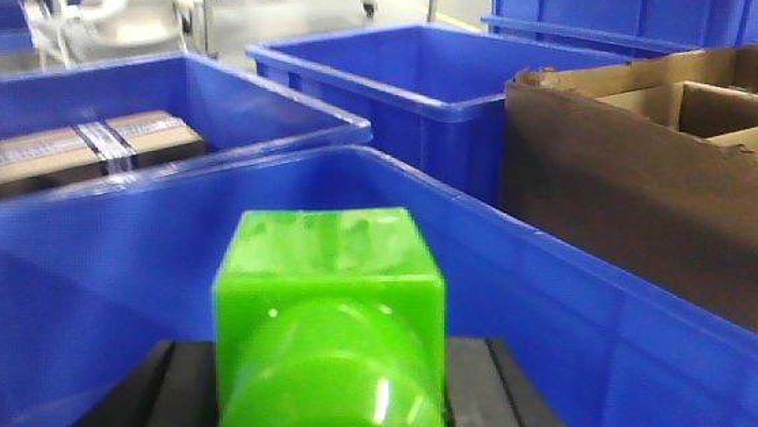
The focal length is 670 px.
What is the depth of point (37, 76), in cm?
81.8
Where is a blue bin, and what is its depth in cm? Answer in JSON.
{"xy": [64, 306], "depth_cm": 46.7}
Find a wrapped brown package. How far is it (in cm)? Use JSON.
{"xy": [83, 147], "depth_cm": 81.1}
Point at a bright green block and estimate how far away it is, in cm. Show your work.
Location: (328, 291)
Endpoints: (216, 378), (444, 378)
Apparent size = 444 - 216 = 228 px
Real size ≈ 3.1 cm
Distance = focal length · real size / apparent size = 670 · 3.1 / 228 = 9.1 cm
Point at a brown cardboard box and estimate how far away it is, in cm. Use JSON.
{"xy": [633, 169], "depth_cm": 54.8}
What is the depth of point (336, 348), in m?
0.080
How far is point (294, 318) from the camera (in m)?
0.088
